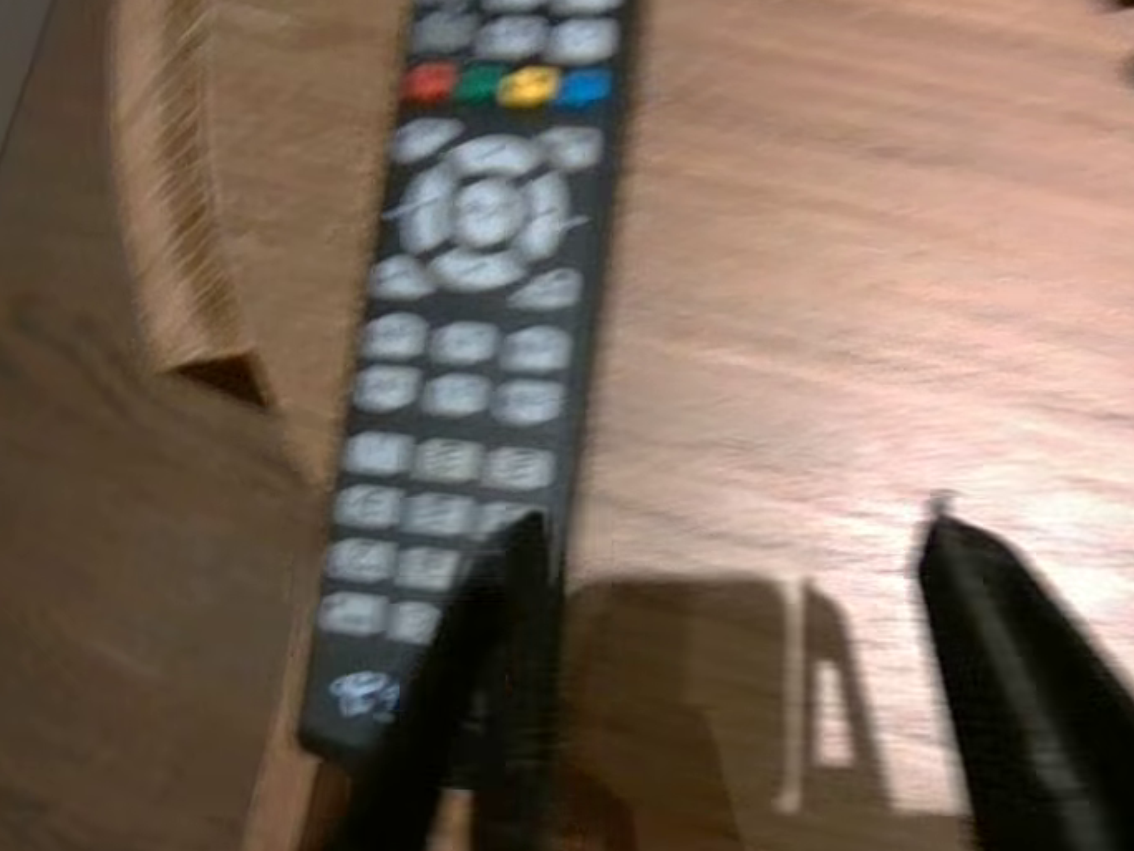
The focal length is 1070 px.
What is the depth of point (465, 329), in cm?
21.7
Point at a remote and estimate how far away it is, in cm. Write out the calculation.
Position in the image: (460, 453)
Edge pixels: (359, 346), (587, 381)
Size in pixels = √((587 - 359)² + (381 - 346)²) = 231 px
Real size ≈ 4.8 cm
Distance from the camera = focal length · real size / size in pixels = 1070 · 4.8 / 231 = 22.2 cm
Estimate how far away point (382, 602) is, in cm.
21.1
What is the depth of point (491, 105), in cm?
22.3
